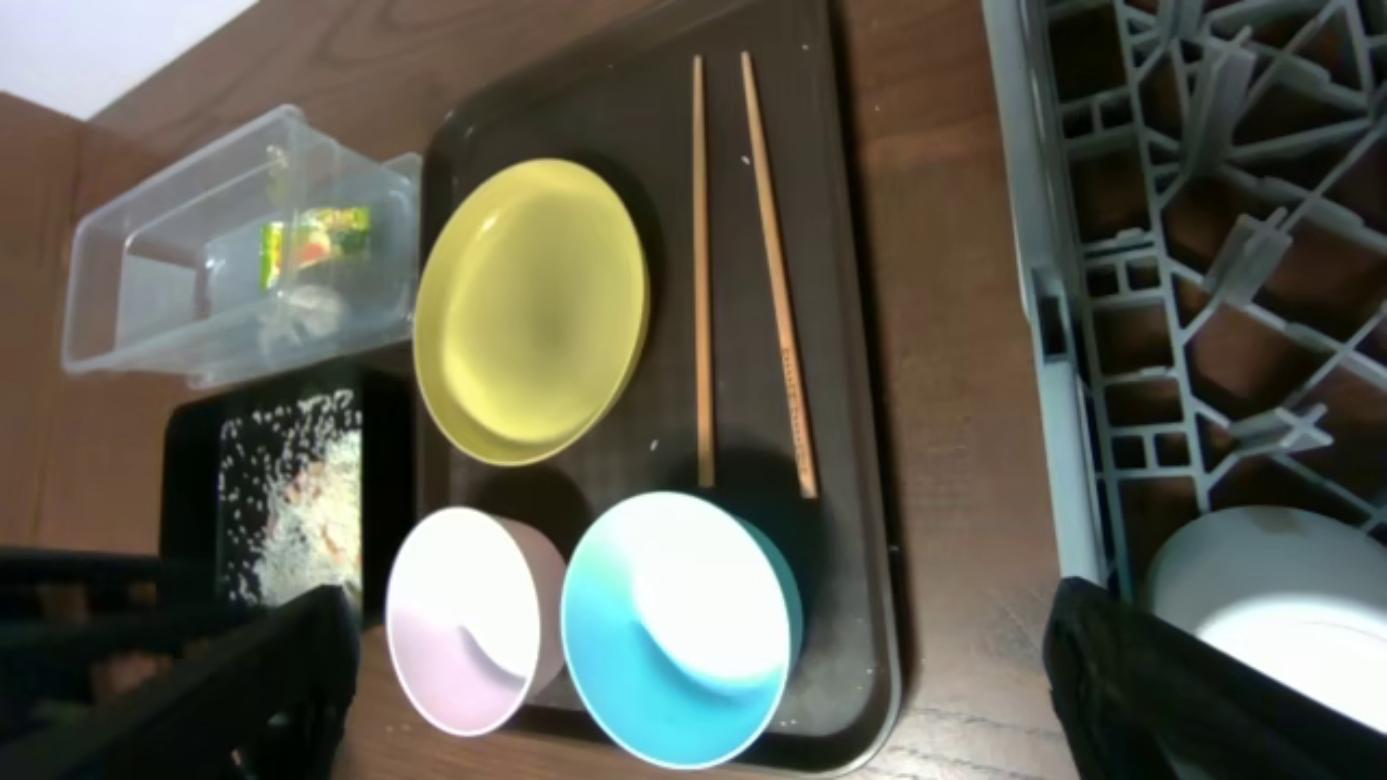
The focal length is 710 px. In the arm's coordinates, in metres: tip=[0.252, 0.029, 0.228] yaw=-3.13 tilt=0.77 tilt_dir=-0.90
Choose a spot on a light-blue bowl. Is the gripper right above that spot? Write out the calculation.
Light-blue bowl: pixel (681, 594)
Spot straight below the gripper: (976, 544)
Error right in the image ≈ -0.142 m
Error up in the image ≈ -0.030 m
Image right, in the arm's axes = (cos(yaw), sin(yaw)) = (cos(-3.13), sin(-3.13)) = (-1.000, -0.012)
Image up, in the arm's axes = (-sin(yaw), cos(yaw)) = (0.012, -1.000)
Move = error right × image right + error up × image up = -0.142 × (-1.000, -0.012) + (-0.030) × (0.012, -1.000) = (0.142, 0.032) m
Goal = tip + move = (0.252, 0.029) + (0.142, 0.032) = (0.394, 0.061) m
Length of the move = √(0.142² + 0.032²) = 0.146 m
Lined up (within 0.02 m)? 0.146 ≥ 0.02, so no
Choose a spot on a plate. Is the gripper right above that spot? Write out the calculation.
Plate: pixel (532, 310)
Spot straight below the gripper: (976, 544)
Error right in the image ≈ -0.251 m
Error up in the image ≈ 0.132 m
Image right, in the arm's axes = (cos(yaw), sin(yaw)) = (cos(-3.13), sin(-3.13)) = (-1.000, -0.012)
Image up, in the arm's axes = (-sin(yaw), cos(yaw)) = (0.012, -1.000)
Move = error right × image right + error up × image up = -0.251 × (-1.000, -0.012) + 0.132 × (0.012, -1.000) = (0.253, -0.129) m
Goal = tip + move = (0.252, 0.029) + (0.253, -0.129) = (0.505, -0.100) m
Length of the move = √(0.253² + (-0.129)²) = 0.284 m
Lined up (within 0.02 m)? 0.284 ≥ 0.02, so no
